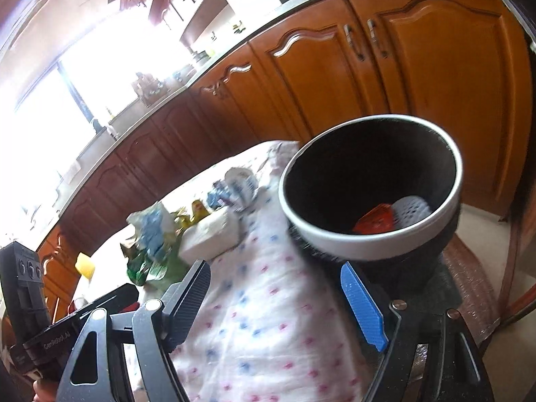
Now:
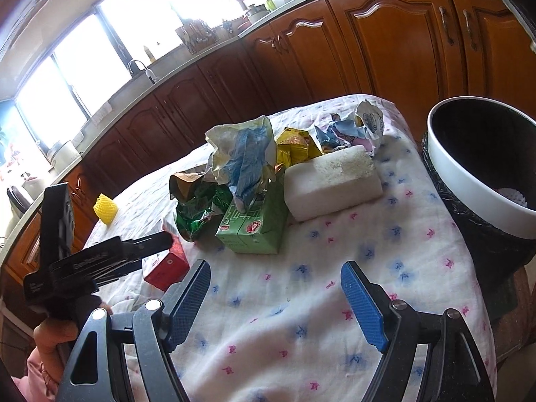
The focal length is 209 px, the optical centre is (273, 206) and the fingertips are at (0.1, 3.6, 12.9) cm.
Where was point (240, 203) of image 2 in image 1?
[155, 259]
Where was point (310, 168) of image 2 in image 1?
[195, 230]
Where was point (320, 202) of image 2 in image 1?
[199, 253]
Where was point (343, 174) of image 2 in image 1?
[206, 234]
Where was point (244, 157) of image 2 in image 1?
[148, 232]
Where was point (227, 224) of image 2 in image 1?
[152, 272]
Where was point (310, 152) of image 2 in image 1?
[200, 215]
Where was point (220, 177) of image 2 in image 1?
[139, 245]
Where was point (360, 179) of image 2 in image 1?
[215, 236]
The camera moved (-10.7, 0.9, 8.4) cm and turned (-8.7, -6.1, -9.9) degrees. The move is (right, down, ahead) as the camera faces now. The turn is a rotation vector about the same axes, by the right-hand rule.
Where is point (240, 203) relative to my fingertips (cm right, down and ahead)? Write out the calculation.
In image 1: (155, 259)
Lens distortion: too large to triangulate
Estimated depth ≈ 17.4 cm
Right of the camera = (x − centre x) × depth / focal length = (240 − 273) × 17.4 / 209 = -2.7 cm
Down from the camera = (y − centre y) × depth / focal length = (203 − 206) × 17.4 / 209 = -0.2 cm
Offset = (right, down, depth) − fingertips = (-2.7, -0.2, 17.4) − (0.1, 3.6, 12.9) = (-2.8, -3.8, 4.5) cm
Between the fingers? no
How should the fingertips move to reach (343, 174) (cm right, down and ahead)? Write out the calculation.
In image 1: (206, 234)
Lens distortion: small
With the camera's turn undone = (206, 234) rotated by (8.7, 6.1, 9.9) degrees = (229, 192)
Disparity in x = 229 − 343 = -114 px
Pixels from centre = 229 − 273 = -44 px
Depth = (focal length × move right − pixels from centre × move ahead) / disparity = (209 × (-10.7) − (-44) × 8.4) / (-114) = (-2236.3 − (-369.6)) / (-114) = -1866.7 / (-114) = 16.4 cm
Right of the camera ≈ 5.7 cm
Down from the camera ≈ -2.7 cm
Offset = (right, down, depth) − fingertips = (5.7, -2.7, 16.4) − (0.1, 3.6, 12.9) = (5.6, -6.3, 3.5) cm
Between the fingers? no
